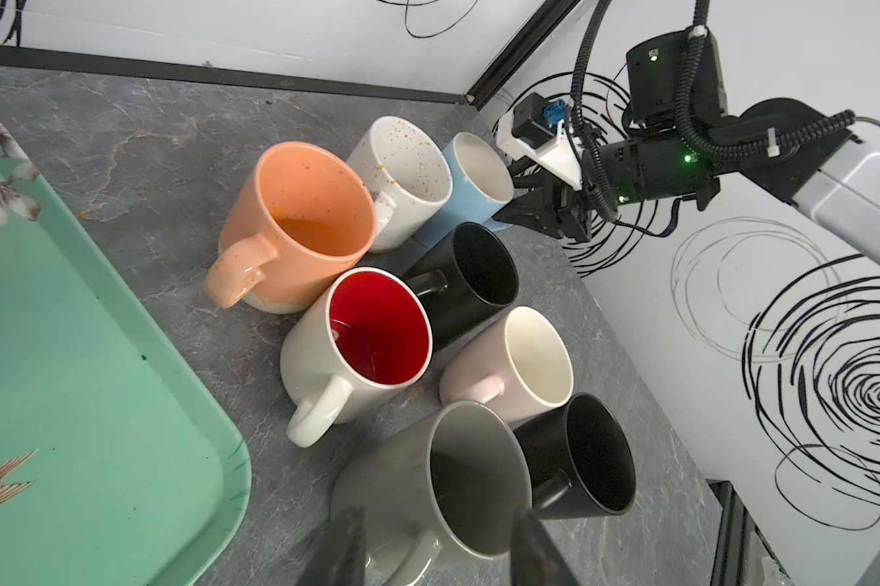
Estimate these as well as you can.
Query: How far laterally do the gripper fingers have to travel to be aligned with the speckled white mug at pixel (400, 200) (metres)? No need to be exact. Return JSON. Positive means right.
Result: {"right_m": -0.03}
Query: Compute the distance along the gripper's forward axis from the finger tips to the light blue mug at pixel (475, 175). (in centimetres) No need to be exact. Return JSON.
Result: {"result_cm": 40}
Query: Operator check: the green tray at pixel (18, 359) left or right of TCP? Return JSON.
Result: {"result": "left"}
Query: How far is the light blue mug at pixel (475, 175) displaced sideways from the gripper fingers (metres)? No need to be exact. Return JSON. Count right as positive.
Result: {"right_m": 0.05}
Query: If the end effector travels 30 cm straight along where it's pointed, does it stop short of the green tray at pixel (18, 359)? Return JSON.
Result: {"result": false}
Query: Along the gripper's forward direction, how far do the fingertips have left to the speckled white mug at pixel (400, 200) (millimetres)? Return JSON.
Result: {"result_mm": 290}
